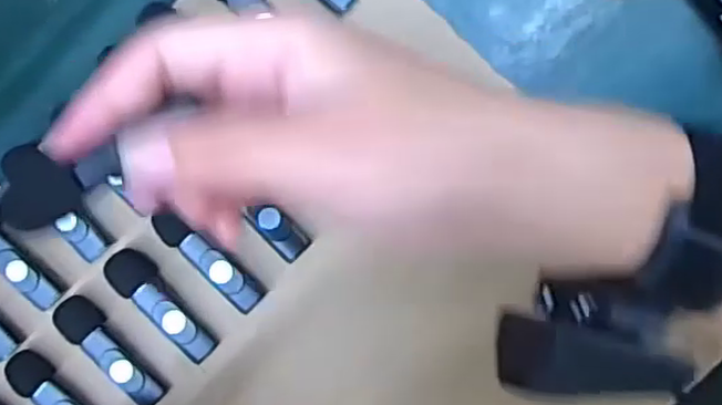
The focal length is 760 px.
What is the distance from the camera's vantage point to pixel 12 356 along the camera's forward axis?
1.137 feet

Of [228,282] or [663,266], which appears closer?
[663,266]

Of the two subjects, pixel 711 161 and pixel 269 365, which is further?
pixel 269 365

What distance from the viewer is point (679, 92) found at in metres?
0.366

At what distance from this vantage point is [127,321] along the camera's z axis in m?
0.351

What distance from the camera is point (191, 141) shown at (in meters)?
0.197

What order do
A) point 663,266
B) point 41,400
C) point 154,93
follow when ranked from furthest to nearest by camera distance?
point 41,400 → point 663,266 → point 154,93

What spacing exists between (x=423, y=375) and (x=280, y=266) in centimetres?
8.6

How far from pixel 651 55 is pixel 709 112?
37 mm

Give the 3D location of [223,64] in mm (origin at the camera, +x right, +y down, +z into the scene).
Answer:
(-41, -40, 219)

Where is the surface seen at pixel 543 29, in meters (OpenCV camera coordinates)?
(0.084, -0.081, 0.362)

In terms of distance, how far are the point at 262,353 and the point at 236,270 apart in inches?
1.74

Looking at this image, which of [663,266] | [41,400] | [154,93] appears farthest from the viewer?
[41,400]

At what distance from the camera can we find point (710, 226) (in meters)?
0.243

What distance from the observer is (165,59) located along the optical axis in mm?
215

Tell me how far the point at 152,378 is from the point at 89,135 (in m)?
0.175

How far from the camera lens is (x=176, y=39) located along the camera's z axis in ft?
0.697

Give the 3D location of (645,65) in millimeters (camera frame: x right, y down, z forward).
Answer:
(131, -64, 366)

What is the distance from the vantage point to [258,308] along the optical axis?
358mm

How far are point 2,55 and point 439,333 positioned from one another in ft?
0.824

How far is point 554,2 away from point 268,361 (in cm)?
21.6

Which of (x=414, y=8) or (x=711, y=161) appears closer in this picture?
(x=711, y=161)

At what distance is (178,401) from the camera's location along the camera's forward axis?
1.160ft
